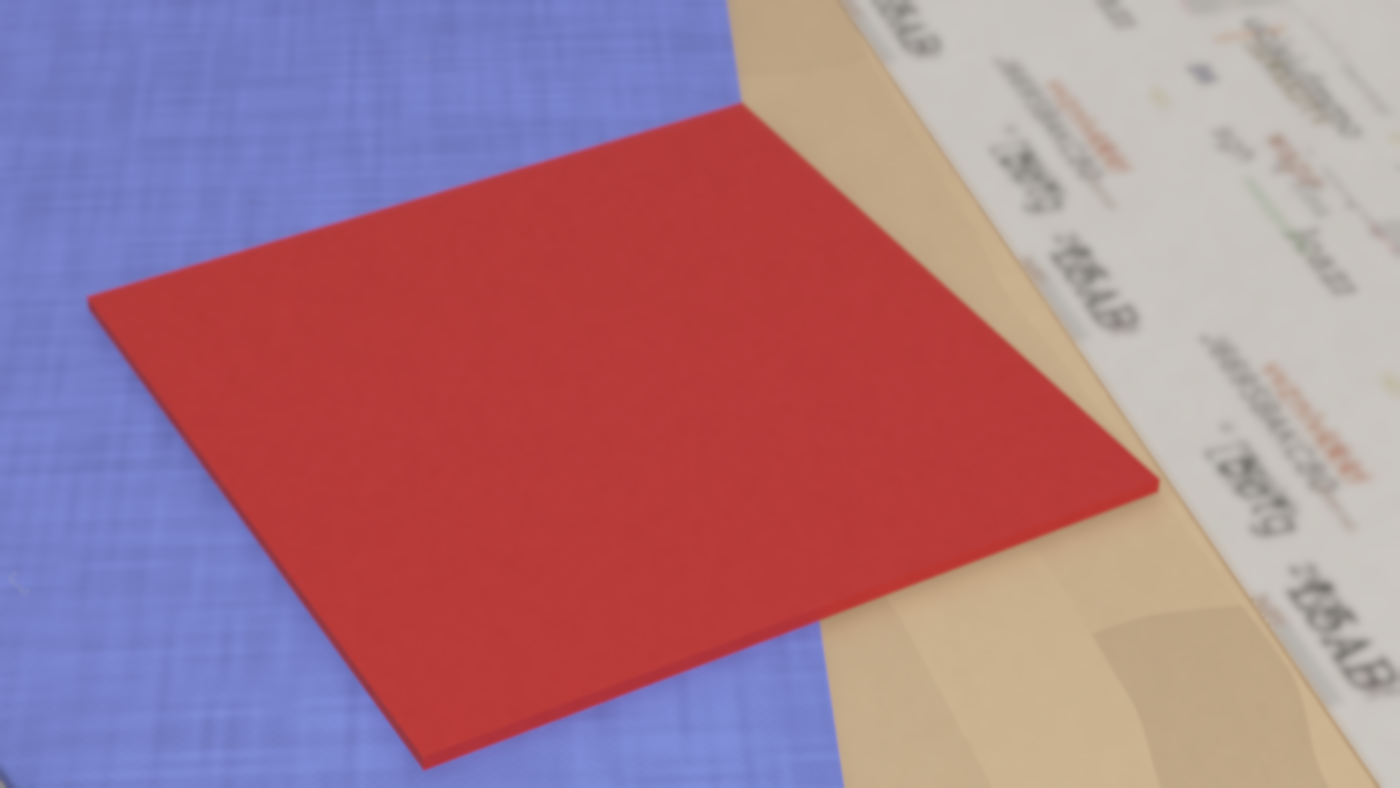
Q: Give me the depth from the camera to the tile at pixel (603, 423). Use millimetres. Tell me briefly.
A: Depth: 402 mm.
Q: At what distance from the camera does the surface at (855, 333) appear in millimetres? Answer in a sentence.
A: The depth is 419 mm.
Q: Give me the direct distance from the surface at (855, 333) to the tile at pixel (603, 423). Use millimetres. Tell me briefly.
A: Close to 39 mm.
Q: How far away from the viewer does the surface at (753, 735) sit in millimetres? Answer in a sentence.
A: It's 360 mm away.
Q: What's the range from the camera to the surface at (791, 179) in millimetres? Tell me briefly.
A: 449 mm or so.
